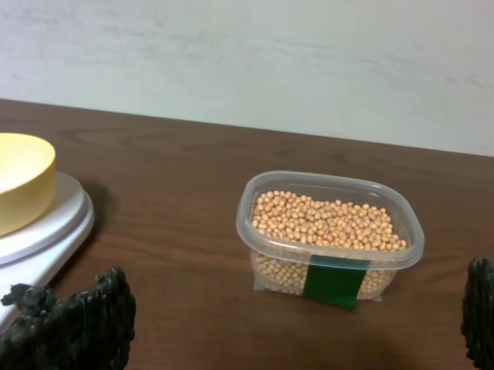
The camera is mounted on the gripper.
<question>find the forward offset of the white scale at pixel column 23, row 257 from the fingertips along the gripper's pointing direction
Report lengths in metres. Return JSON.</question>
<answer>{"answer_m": 0.15}</answer>
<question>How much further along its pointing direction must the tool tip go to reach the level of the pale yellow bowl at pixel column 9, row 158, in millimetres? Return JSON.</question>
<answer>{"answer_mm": 223}</answer>
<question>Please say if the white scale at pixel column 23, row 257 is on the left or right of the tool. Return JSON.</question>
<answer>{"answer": "left"}</answer>
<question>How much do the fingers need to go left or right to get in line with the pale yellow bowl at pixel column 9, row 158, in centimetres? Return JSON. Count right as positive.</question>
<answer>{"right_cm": -27}</answer>
